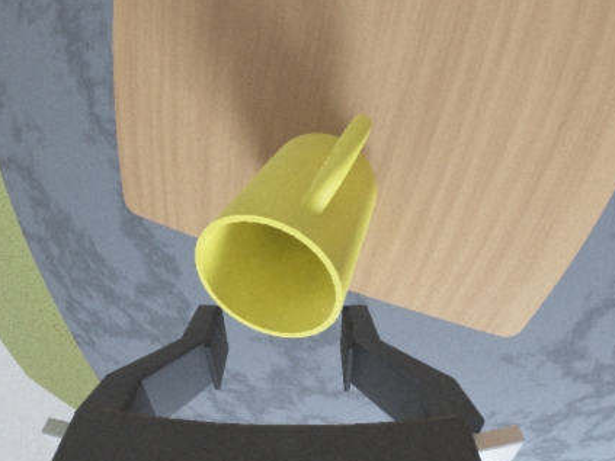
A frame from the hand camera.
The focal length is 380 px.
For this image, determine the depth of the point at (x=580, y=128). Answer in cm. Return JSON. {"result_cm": 17.3}
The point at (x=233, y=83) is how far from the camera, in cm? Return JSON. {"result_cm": 22.5}
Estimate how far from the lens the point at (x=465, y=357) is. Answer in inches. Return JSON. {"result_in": 11.7}
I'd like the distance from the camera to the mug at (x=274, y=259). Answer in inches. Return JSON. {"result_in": 9.1}
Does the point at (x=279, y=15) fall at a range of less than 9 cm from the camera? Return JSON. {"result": false}
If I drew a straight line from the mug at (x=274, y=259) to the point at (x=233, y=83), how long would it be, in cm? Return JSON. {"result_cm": 11.4}
